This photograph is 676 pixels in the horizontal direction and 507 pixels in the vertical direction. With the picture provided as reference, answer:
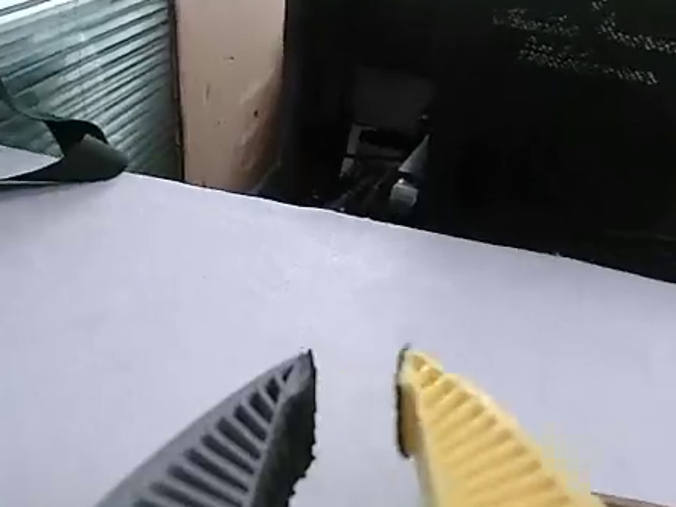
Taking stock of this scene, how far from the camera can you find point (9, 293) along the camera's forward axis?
15.46 inches

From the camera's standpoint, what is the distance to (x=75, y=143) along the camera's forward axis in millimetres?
549

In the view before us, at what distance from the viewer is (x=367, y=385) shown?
1.123ft

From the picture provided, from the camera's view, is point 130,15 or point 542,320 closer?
point 542,320

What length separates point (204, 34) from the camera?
42.00 inches

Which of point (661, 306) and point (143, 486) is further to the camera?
point (661, 306)

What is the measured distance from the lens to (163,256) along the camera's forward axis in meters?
0.430

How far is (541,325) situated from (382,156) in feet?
4.836

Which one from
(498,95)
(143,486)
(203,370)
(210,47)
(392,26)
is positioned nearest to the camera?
(143,486)

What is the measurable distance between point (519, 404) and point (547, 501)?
10.36 inches

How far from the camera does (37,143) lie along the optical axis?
573mm

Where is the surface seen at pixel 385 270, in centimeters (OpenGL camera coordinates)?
(3.0, -1.1, -43.0)

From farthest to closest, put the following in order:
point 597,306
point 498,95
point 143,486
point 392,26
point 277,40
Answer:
point 392,26 → point 277,40 → point 498,95 → point 597,306 → point 143,486

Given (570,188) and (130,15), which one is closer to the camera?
(570,188)

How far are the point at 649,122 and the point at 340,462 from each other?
453 millimetres

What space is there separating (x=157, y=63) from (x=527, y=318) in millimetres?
750

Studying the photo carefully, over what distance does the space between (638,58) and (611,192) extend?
0.452 feet

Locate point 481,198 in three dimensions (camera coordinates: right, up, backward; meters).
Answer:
(0.143, 0.054, -0.676)

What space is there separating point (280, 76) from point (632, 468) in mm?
1262

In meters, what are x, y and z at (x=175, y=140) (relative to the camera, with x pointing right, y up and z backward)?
(-0.251, 0.175, -1.074)

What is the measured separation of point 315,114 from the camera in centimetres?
176.1

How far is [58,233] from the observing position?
444 millimetres

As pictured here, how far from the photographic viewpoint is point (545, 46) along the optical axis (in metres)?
0.569
